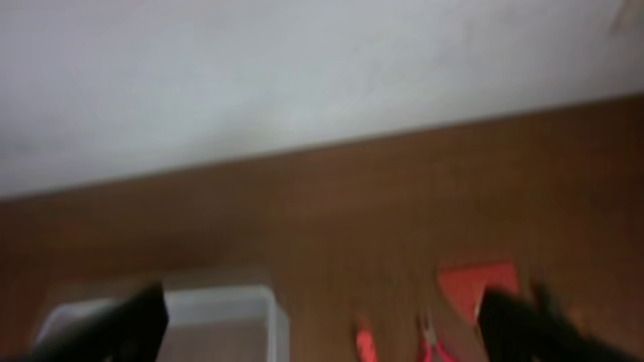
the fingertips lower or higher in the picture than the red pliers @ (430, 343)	higher
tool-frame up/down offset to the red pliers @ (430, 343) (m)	0.27 down
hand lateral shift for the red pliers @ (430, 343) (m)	0.13 to the right
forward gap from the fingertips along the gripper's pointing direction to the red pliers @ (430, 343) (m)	0.20
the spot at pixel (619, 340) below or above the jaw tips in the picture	below
